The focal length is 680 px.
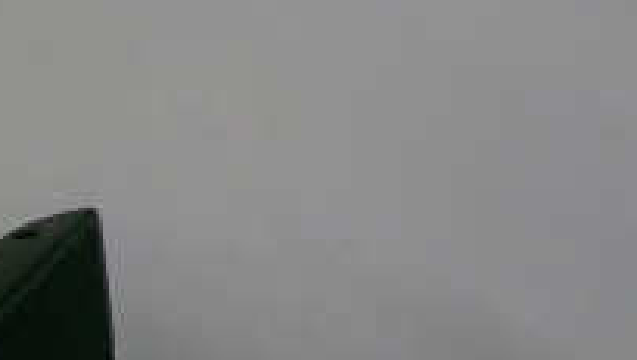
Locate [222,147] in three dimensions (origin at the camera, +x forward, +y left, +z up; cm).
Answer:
(19.0, 2.7, 0.9)

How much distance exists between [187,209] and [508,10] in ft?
0.536

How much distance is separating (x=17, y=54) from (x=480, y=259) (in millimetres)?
143

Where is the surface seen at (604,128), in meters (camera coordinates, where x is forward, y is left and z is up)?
(0.234, -0.100, 0.018)

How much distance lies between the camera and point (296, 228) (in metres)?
0.177

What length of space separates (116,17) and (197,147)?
58 mm

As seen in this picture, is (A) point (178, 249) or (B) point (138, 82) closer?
(A) point (178, 249)

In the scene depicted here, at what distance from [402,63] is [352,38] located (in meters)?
0.019

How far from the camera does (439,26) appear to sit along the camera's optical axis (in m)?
0.251

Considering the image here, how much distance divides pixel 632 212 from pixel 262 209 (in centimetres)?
11.7

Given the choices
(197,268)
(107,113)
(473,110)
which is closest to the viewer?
(197,268)

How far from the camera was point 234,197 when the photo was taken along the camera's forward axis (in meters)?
0.180

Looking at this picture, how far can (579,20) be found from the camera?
0.276m

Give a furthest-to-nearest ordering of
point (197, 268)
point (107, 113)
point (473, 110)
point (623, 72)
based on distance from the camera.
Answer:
1. point (623, 72)
2. point (473, 110)
3. point (107, 113)
4. point (197, 268)

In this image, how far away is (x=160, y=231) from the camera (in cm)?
16.8

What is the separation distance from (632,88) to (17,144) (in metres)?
0.213

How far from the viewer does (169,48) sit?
0.211m

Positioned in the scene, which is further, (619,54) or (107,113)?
(619,54)

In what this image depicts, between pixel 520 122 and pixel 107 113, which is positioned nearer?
pixel 107 113

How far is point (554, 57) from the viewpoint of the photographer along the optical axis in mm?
255

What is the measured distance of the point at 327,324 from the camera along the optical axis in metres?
0.161

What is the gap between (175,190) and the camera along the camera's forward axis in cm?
17.7

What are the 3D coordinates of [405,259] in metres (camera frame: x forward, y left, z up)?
(0.179, -0.023, -0.021)
